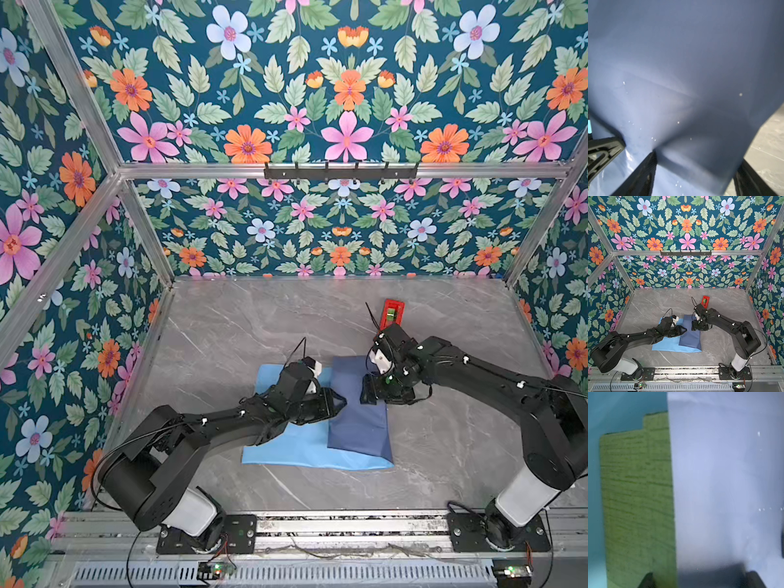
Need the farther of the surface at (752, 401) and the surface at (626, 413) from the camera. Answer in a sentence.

The surface at (626, 413) is more distant.

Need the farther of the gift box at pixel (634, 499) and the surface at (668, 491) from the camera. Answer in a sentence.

The gift box at pixel (634, 499) is more distant.

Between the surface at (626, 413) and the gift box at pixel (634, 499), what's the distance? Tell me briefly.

About 57 millimetres.

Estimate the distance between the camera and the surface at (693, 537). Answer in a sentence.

The camera is 74 millimetres from the surface at (693, 537).

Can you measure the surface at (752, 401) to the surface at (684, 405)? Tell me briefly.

approx 33 millimetres

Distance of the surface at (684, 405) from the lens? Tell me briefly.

Maybe 63 millimetres.

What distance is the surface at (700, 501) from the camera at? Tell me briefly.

Around 73 millimetres.

